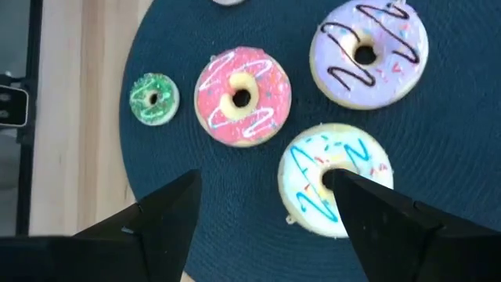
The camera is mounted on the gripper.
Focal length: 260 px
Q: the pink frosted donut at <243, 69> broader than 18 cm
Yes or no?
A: no
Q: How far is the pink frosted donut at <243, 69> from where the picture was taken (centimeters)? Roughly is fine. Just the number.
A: 20
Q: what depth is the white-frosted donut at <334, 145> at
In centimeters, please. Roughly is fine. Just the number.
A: 18
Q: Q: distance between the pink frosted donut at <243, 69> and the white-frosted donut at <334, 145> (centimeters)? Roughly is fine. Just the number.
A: 9
